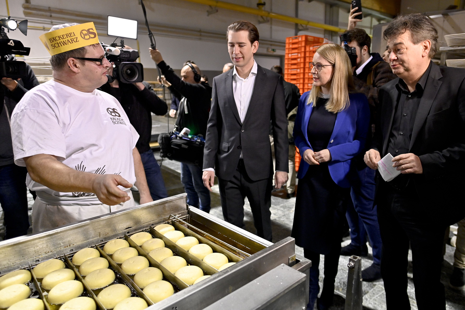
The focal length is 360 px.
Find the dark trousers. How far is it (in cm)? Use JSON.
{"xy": [364, 213], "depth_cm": 262.2}
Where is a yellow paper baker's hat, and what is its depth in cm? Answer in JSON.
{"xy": [69, 37], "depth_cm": 165.2}
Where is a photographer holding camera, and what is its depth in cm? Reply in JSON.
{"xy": [364, 180], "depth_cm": 258.9}
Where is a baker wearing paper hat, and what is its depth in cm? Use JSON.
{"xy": [76, 136], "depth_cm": 162.8}
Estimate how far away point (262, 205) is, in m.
2.456
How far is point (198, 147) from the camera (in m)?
3.175
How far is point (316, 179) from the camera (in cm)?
222.9
